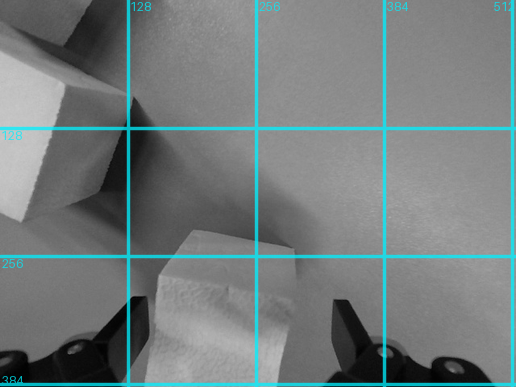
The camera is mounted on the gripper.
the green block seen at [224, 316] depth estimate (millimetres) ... 127
